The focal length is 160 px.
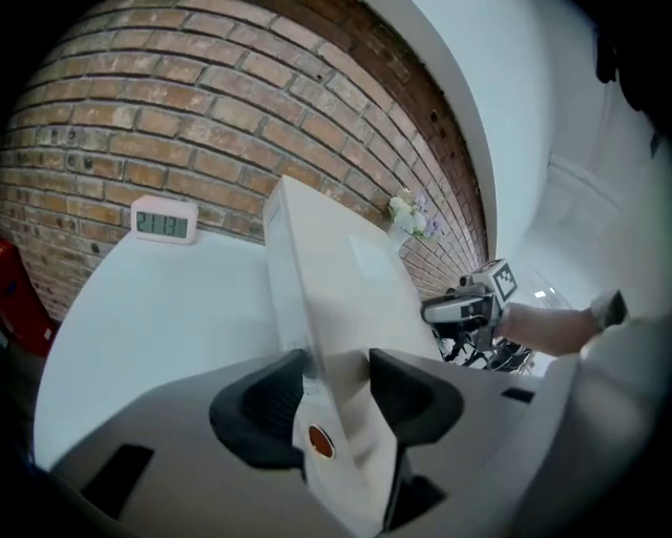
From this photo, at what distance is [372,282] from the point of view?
145 millimetres

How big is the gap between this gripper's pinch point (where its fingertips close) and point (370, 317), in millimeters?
28

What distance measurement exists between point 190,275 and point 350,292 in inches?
11.42

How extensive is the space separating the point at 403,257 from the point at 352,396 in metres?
0.76

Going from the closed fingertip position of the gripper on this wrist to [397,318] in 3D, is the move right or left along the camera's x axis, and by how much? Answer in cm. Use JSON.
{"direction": "right", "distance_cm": 5.2}

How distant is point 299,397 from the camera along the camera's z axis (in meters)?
0.08

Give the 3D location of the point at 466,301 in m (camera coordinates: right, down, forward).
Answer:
(0.206, 0.049, 0.208)

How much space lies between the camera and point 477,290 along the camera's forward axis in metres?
0.22

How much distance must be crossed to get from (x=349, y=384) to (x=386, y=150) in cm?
54.8

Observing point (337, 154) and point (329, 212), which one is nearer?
point (329, 212)

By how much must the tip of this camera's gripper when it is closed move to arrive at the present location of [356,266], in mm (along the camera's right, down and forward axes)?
(10, -57, 30)

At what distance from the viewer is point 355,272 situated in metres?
0.14

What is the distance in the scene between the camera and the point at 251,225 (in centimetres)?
38.9

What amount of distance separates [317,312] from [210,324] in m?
0.20

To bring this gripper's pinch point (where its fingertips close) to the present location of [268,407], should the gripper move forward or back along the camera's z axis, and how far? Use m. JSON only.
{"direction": "back", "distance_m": 0.056}

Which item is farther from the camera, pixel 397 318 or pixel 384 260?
pixel 384 260

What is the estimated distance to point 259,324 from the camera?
0.805ft

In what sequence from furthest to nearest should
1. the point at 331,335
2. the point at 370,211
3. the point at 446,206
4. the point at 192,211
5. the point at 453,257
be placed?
the point at 453,257
the point at 446,206
the point at 370,211
the point at 192,211
the point at 331,335

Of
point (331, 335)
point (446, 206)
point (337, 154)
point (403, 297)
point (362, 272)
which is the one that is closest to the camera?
point (331, 335)

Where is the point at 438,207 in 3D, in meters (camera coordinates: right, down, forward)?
(0.475, -0.293, 0.639)

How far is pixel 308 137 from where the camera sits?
1.014ft

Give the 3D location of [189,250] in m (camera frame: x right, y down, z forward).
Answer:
(-0.307, -0.041, 0.261)

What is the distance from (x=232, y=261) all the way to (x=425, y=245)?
0.85 meters

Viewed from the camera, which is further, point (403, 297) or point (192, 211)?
point (192, 211)

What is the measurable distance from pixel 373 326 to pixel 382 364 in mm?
43

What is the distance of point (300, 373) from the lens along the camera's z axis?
0.09m

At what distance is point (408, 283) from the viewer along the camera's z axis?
0.21m
